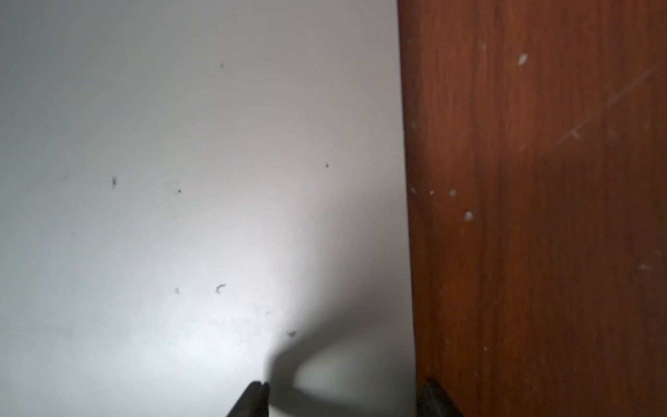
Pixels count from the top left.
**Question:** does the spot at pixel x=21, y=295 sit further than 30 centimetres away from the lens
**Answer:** no

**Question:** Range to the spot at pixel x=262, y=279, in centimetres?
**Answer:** I'd estimate 9.7 centimetres.

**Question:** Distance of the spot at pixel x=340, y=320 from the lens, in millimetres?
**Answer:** Depth: 92 millimetres.

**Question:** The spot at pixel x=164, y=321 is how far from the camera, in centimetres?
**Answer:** The spot at pixel x=164, y=321 sits about 10.5 centimetres away.

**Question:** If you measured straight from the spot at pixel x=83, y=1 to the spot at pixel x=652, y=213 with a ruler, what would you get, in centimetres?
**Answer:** Looks like 17.5 centimetres.

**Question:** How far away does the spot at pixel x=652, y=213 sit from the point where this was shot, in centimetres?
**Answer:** Looks like 7.6 centimetres.

